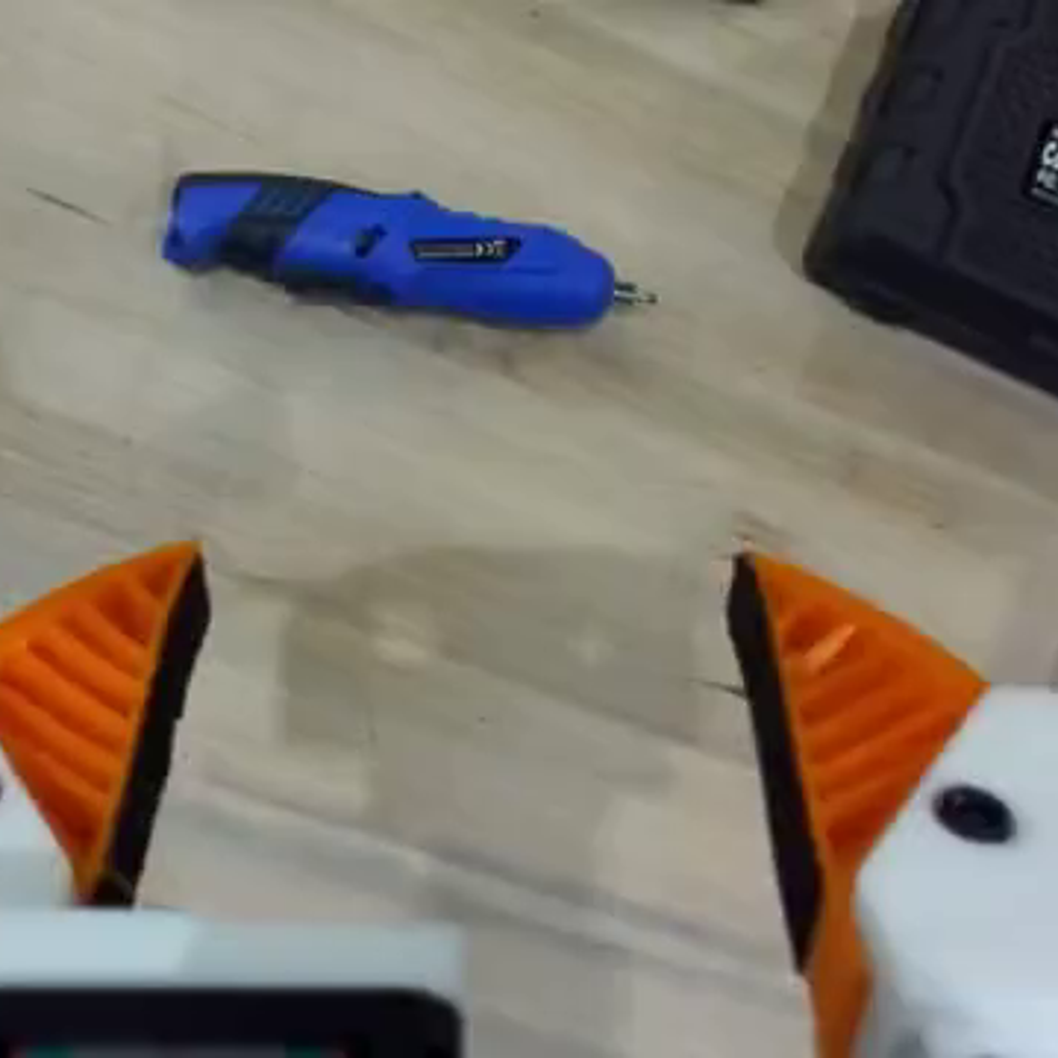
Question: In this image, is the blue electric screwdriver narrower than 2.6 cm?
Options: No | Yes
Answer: No

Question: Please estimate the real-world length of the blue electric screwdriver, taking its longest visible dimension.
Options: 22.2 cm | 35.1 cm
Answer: 22.2 cm

